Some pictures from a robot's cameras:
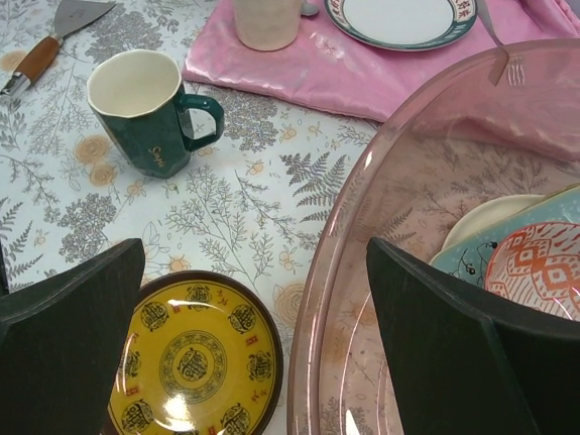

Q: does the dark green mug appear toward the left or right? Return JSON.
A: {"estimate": "left"}
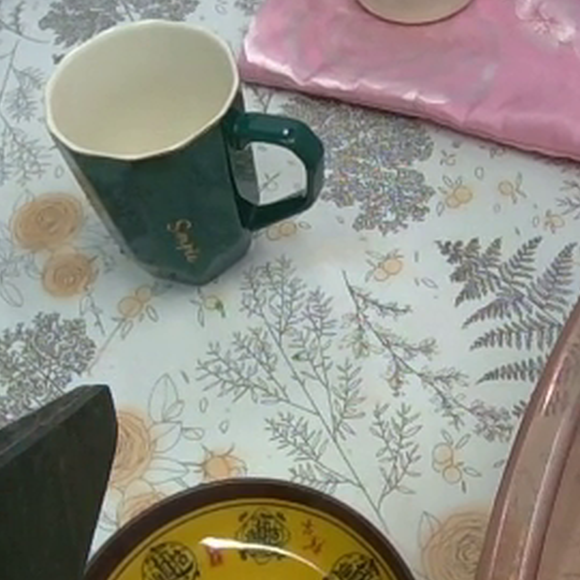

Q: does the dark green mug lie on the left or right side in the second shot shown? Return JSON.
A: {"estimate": "left"}
